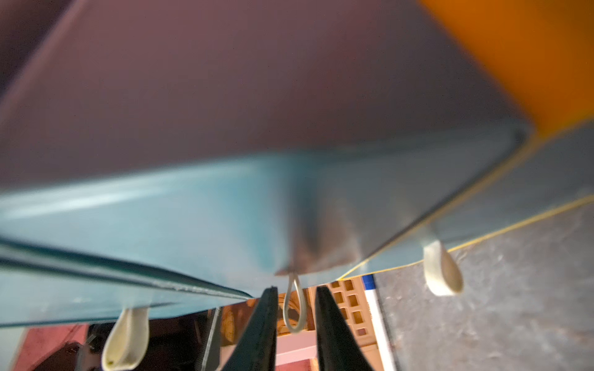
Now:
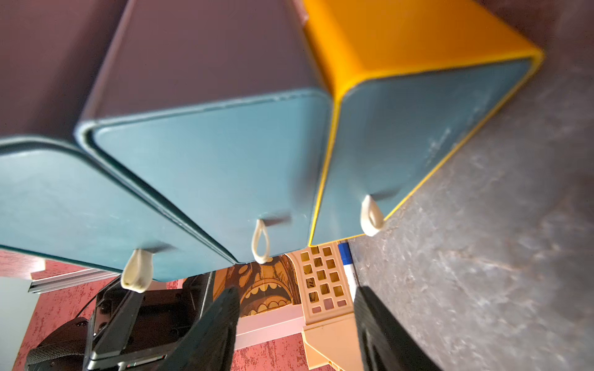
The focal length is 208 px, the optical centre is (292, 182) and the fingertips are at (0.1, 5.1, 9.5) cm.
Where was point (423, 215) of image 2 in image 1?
[505, 266]
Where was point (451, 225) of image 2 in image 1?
[564, 294]
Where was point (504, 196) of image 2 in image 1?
out of view
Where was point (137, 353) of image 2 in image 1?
out of view
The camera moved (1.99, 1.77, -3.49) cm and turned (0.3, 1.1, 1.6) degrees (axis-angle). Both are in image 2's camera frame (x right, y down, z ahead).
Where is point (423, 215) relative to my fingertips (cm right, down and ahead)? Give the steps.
In image 1: (505, 266)
Lens distortion: small
With the camera's turn undone = (505, 266) rotated by (-0.3, -1.1, -1.6) degrees = (500, 260)
Disparity in x = 500 - 423 = 77 px
Pixels from centre = 500 - 292 = 208 px
Depth = (focal length · move right - pixels from centre · move ahead) / disparity = (208 · 1.99 - 208 · (-3.49)) / 77 = (413.92 - (-725.92)) / 77 = 1139.84 / 77 = 14.8 cm
Right of the camera ≈ 9.4 cm
Down from the camera ≈ 2.2 cm
Offset = (right, down, depth) - fingertips = (9.4, 2.2, 14.8) - (0.1, 5.1, 9.5) = (9.3, -2.9, 5.3) cm
Would closing now pinch that exact spot? no
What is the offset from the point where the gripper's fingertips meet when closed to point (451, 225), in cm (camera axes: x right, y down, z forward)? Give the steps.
In image 1: (564, 294)
Lens distortion: small
With the camera's turn undone = (564, 294) rotated by (-0.3, -1.1, -1.6) degrees = (557, 285)
Disparity in x = 557 - 451 = 106 px
Pixels from centre = 557 - 292 = 265 px
Depth = (focal length · move right - pixels from centre · move ahead) / disparity = (208 · 1.99 - 265 · (-3.49)) / 106 = (413.92 - (-924.85)) / 106 = 1338.77 / 106 = 12.6 cm
Right of the camera = (x - centre x) · depth / focal length = (451 - 292) · 12.6 / 208 = 9.6 cm
Down from the camera = (y - centre y) · depth / focal length = (225 - 182) · 12.6 / 208 = 2.6 cm
Offset = (right, down, depth) - fingertips = (9.6, 2.6, 12.6) - (0.1, 5.1, 9.5) = (9.5, -2.5, 3.1) cm
Would closing now pinch that exact spot? no
